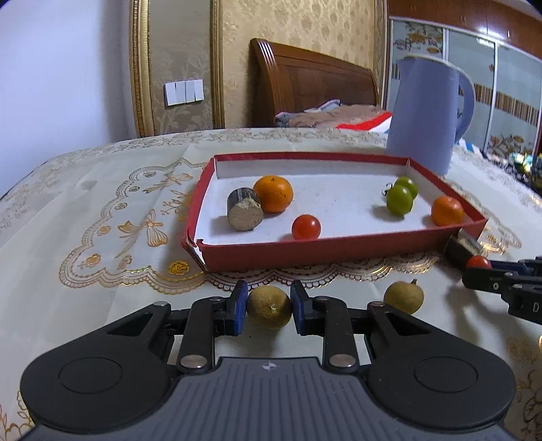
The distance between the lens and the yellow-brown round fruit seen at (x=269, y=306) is 12.7 centimeters.
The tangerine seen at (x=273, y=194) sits 25.9 centimeters from the camera.
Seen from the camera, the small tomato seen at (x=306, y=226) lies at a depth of 22.1 centimeters.
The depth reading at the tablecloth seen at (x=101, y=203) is 29.4 centimeters.
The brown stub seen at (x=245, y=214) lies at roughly 23.3 centimeters from the camera.
